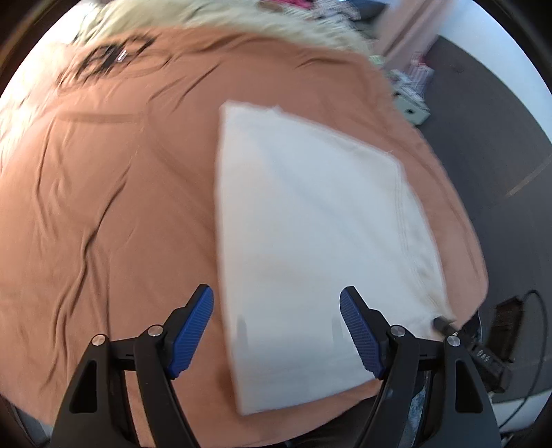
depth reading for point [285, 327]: 7.7 inches
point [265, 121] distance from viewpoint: 13.6 inches
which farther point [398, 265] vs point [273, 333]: Point [398, 265]
